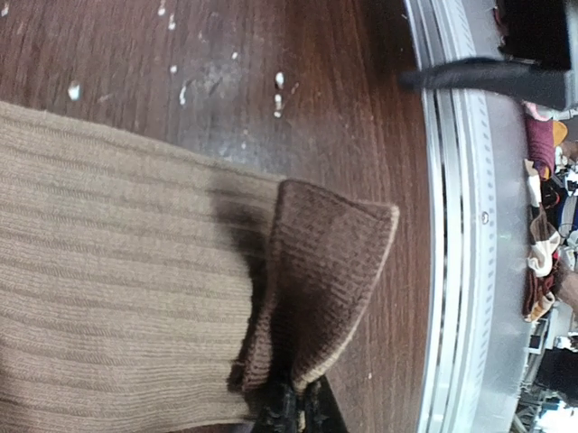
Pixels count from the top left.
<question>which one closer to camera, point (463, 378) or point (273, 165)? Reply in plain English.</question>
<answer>Point (273, 165) is the nearer one.</answer>
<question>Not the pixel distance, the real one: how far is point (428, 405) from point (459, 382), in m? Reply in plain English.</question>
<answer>About 0.052 m, straight-line.</answer>
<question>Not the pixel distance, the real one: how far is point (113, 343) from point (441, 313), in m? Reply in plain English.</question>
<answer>Somewhere around 0.178 m.</answer>
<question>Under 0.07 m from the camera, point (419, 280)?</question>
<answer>no</answer>
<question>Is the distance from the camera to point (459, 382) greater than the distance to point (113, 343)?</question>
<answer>yes</answer>
